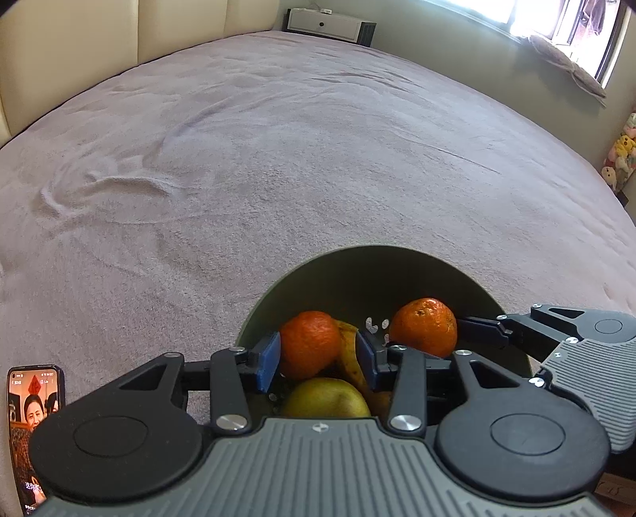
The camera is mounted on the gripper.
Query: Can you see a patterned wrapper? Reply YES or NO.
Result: NO
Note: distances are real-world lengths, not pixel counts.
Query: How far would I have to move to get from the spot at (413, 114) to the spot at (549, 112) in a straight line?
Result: 181.5 centimetres
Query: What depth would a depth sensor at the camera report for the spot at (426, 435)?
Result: 5.9 centimetres
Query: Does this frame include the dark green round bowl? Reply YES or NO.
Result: YES
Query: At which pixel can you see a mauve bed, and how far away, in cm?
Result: (278, 159), 37.2 centimetres
